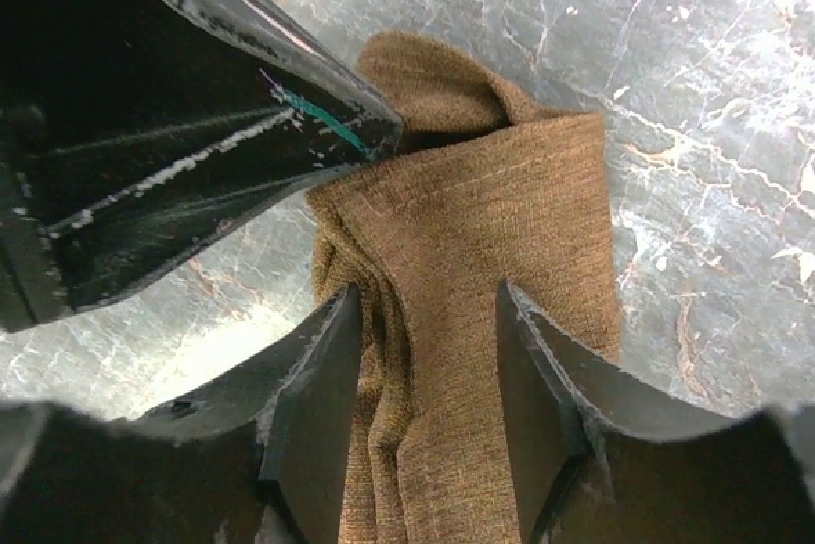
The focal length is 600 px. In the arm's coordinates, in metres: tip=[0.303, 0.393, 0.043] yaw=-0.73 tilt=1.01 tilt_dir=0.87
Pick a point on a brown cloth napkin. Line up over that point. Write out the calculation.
Brown cloth napkin: at (479, 211)
Where the gripper would land: (428, 297)
Gap right in the image ≈ 0.013 m
Gap up in the image ≈ 0.022 m
Image right, in the arm's axes = (cos(yaw), sin(yaw)) = (cos(-0.73), sin(-0.73)) = (0.745, -0.667)
Image up, in the arm's axes = (-sin(yaw), cos(yaw)) = (0.667, 0.745)
Move = gap right · image right + gap up · image up = 0.013 · (0.745, -0.667) + 0.022 · (0.667, 0.745) = (0.024, 0.008) m
Target = tip + move = (0.303, 0.393) + (0.024, 0.008) = (0.327, 0.401) m
Distance to move = √(0.024² + 0.008²) = 0.025 m
Lined up to begin with (within 0.02 m)? 0.025 ≥ 0.02, so no
